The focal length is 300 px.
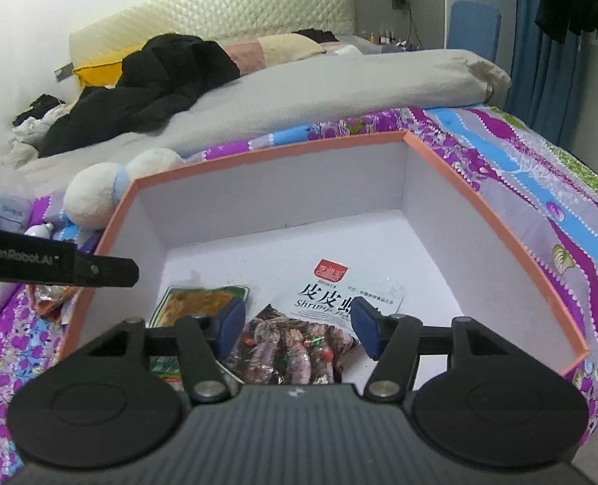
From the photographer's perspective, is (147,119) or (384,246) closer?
(384,246)

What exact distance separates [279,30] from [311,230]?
164.5 cm

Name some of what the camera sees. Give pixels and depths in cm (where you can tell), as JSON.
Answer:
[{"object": "pink-rimmed box", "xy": [277, 152], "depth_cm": 32.1}, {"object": "green packet", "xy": [197, 301]}, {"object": "white shrimp-flavour packet", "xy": [333, 297]}]

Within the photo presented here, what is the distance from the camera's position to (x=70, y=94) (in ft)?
4.449

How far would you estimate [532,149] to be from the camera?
493 mm

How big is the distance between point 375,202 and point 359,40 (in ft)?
4.246

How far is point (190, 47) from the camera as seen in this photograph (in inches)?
26.30

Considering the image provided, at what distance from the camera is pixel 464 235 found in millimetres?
251

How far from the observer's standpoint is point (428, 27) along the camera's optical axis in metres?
1.382

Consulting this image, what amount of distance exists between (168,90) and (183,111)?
0.109 m

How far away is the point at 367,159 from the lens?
0.340 meters

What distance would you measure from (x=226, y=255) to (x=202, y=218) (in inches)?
2.20

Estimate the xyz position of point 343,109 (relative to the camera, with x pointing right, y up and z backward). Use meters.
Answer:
(0.091, 0.268, -0.557)

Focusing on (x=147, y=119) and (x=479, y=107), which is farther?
(x=479, y=107)

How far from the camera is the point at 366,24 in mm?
1542

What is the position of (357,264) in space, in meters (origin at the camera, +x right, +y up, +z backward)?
(0.067, -0.025, -0.337)

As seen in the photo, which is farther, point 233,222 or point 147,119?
point 147,119

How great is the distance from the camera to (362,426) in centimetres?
4.6
